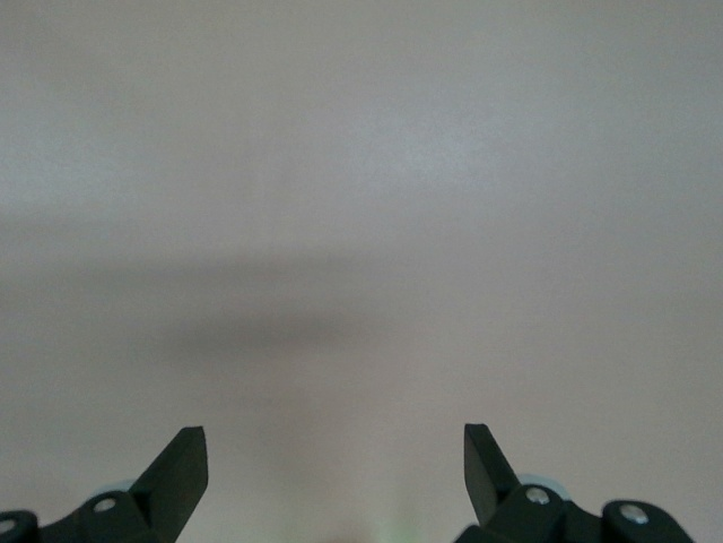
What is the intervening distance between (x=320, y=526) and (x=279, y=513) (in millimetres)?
67

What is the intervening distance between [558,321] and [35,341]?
0.76 meters

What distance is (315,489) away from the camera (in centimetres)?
66.7

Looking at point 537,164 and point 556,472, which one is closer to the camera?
point 537,164

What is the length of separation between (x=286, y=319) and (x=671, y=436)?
597 millimetres

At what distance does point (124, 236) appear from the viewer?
0.61 meters

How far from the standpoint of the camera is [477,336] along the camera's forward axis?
0.62 meters

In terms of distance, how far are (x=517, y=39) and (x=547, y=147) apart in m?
0.14

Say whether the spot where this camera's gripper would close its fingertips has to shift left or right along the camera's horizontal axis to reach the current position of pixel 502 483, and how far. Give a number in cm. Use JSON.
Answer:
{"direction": "right", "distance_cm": 4.7}

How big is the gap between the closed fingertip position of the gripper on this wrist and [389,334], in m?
0.47

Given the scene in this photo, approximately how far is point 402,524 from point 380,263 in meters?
0.41

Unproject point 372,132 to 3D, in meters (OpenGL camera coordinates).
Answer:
(0.010, 0.187, -0.581)

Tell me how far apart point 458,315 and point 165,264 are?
16.49 inches

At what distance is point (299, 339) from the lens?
24.75 inches

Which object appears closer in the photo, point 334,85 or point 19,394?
point 334,85

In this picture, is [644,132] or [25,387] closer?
[644,132]

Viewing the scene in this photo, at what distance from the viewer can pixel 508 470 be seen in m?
0.12

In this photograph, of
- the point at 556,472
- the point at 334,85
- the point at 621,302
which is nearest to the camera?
the point at 334,85

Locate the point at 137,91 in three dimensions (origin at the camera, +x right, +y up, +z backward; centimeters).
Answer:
(-30.2, 24.2, -57.6)

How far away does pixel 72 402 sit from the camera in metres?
0.65

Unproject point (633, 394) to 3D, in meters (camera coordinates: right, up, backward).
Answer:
(0.395, -0.178, -0.636)

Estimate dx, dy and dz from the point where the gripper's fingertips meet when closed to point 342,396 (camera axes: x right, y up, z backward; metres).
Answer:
(-0.021, -0.121, -0.478)

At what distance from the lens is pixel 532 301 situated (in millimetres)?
616

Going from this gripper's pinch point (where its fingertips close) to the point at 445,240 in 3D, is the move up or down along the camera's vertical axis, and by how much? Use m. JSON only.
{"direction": "up", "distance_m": 0.105}

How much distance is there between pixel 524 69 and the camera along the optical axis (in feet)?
1.86

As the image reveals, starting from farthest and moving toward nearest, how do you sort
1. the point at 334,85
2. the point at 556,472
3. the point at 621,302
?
the point at 556,472, the point at 621,302, the point at 334,85

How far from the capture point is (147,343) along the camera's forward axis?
0.63 m
